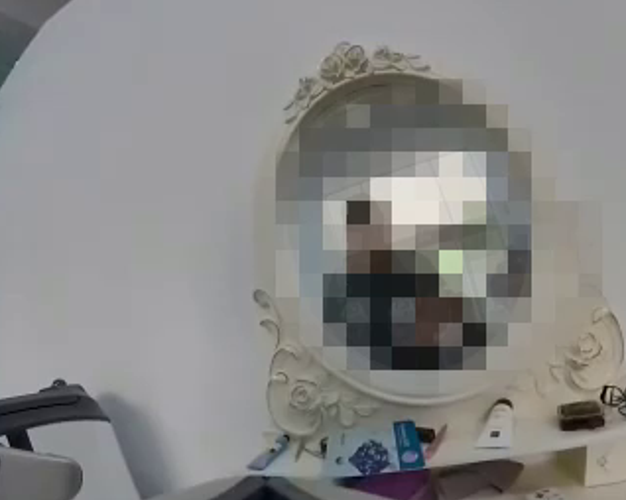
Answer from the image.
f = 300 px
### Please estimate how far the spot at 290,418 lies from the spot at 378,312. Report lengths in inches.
Somewhere around 10.4 in.

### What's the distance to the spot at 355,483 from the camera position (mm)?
I'd estimate 377 mm.

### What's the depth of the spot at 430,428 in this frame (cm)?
The camera is 42.5 cm from the spot at 430,428.

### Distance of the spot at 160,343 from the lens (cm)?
I'd estimate 64.4 cm.

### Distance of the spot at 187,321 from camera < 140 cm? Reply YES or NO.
YES

